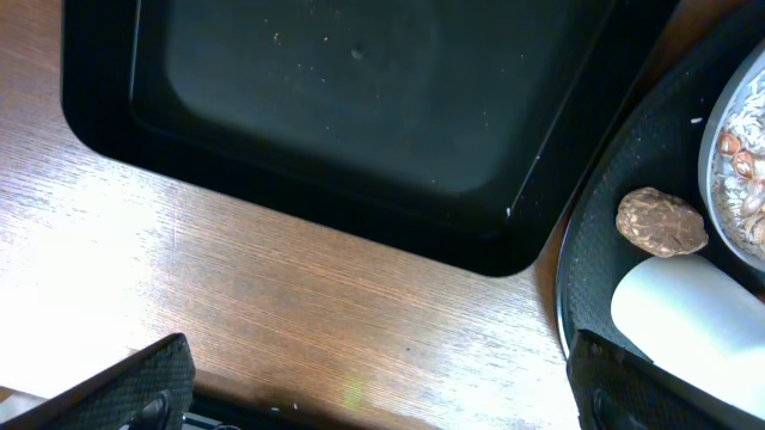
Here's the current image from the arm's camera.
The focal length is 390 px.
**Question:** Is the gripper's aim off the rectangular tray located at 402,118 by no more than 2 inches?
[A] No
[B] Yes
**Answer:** [B] Yes

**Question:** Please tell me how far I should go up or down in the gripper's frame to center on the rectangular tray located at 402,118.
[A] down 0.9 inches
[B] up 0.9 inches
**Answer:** [B] up 0.9 inches

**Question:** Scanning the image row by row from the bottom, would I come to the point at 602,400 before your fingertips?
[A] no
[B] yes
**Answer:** [B] yes

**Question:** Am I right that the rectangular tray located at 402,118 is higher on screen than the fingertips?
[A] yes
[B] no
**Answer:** [A] yes

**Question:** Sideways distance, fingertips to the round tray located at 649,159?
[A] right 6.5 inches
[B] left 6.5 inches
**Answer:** [A] right 6.5 inches

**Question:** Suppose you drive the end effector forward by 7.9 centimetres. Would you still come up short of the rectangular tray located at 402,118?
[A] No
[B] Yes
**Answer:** [B] Yes

